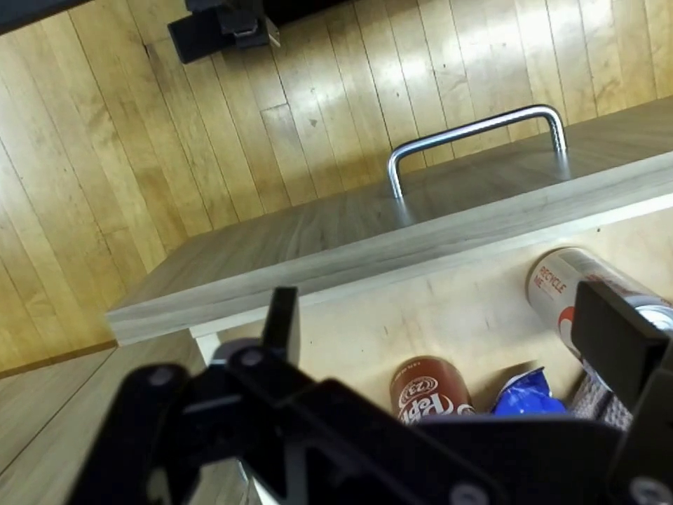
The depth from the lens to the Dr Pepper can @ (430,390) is 368 mm.
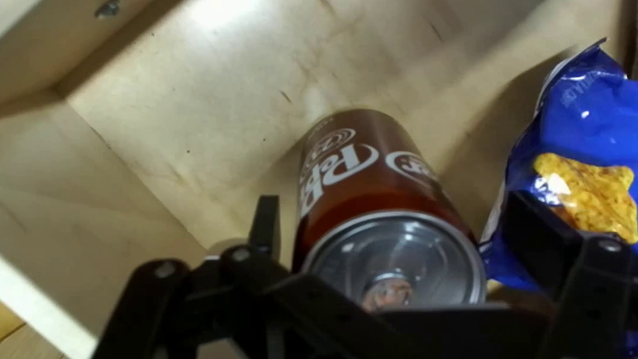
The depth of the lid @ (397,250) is 129 mm.
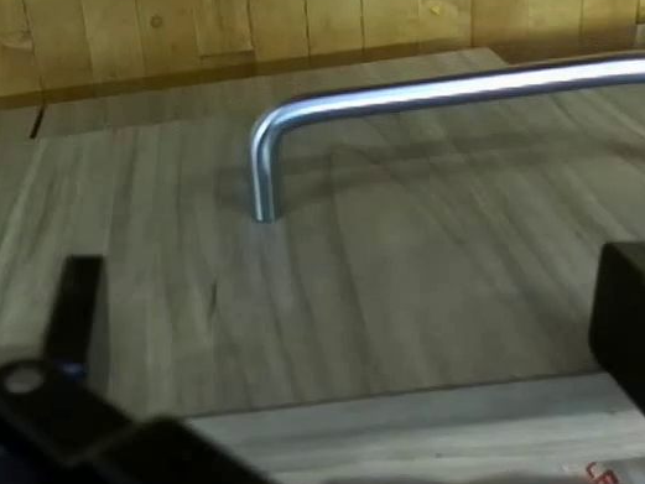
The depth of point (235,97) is 847 mm.
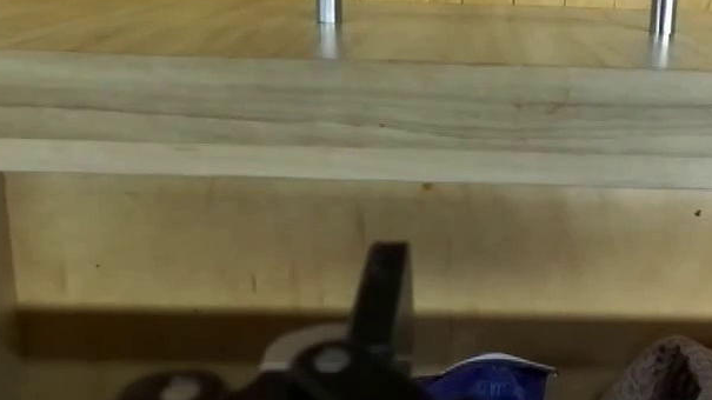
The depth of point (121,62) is 198 mm.
